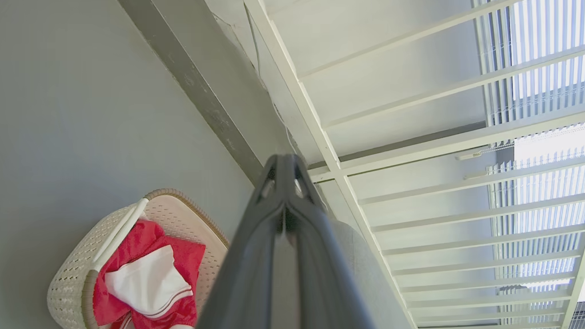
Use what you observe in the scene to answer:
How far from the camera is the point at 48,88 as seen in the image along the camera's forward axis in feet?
1.37

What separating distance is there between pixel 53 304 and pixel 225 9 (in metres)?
0.86

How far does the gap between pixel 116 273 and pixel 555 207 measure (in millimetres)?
1397

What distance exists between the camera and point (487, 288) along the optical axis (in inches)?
55.01

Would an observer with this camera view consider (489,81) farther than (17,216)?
Yes

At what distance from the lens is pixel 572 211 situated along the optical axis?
1.06 meters

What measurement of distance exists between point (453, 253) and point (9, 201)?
59.31 inches

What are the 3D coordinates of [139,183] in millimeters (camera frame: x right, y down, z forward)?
(-307, 38, 543)

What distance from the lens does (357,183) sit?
4.211ft

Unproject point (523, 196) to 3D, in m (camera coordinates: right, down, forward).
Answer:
(0.848, 0.116, 1.064)

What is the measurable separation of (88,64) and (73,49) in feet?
0.11

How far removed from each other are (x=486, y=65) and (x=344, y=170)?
0.53 m

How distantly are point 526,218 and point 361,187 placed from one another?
2.061 feet

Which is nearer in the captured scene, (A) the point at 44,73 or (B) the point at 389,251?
(A) the point at 44,73

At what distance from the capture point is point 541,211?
3.566 ft

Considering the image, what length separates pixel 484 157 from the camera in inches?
40.54

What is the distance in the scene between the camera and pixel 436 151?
0.93 m

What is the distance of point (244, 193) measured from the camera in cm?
87.9

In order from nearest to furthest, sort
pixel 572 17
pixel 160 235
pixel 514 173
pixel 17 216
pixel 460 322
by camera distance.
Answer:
pixel 17 216 < pixel 160 235 < pixel 572 17 < pixel 514 173 < pixel 460 322

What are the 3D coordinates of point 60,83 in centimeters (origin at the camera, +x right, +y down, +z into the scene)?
(-39.8, -13.8, 43.8)

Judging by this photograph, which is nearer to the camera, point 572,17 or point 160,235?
point 160,235

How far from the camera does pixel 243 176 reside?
0.89 m

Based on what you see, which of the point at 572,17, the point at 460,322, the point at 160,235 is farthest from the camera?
the point at 460,322
